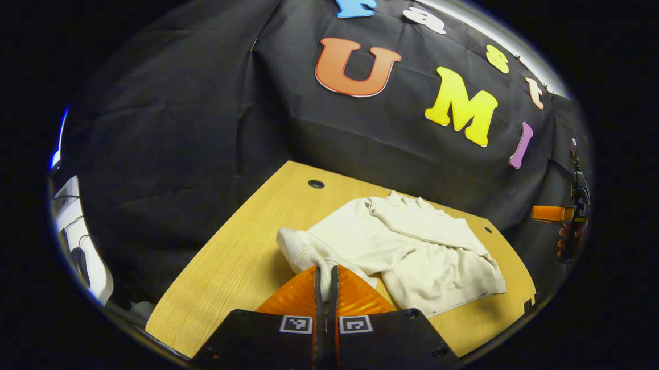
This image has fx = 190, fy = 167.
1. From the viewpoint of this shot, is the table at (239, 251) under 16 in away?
yes
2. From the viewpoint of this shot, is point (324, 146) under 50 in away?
yes
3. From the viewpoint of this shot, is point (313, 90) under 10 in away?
no
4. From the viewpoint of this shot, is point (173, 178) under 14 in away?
no
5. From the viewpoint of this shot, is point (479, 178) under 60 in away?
yes
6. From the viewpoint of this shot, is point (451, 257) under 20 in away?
yes
